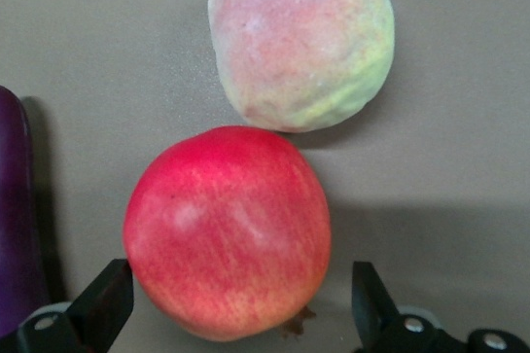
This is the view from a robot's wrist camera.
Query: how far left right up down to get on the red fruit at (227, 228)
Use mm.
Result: Move 4 mm left and 35 mm up.
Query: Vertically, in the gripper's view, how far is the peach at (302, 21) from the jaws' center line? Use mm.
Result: 100 mm up.
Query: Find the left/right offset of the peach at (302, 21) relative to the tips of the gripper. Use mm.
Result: 21 mm right, more or less.
